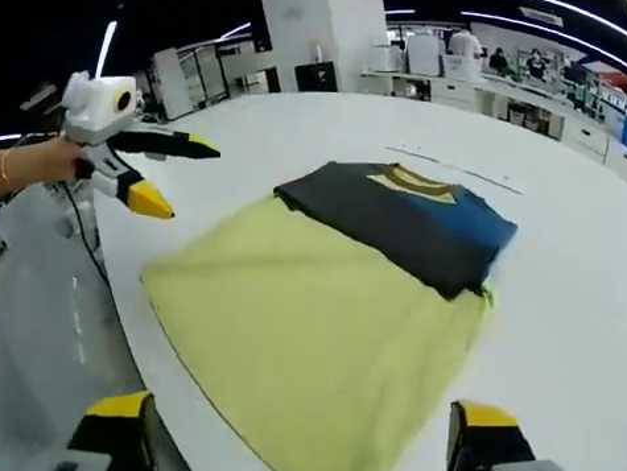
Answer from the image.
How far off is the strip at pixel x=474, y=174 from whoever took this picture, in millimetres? ~441 millimetres
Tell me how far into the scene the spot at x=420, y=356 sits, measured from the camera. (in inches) ~7.7 inches
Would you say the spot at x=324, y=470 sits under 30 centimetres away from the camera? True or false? true
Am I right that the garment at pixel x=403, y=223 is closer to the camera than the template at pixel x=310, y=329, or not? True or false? false
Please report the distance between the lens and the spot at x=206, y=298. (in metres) ~0.274 metres
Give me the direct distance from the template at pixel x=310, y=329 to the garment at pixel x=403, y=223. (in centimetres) ~17.9 centimetres
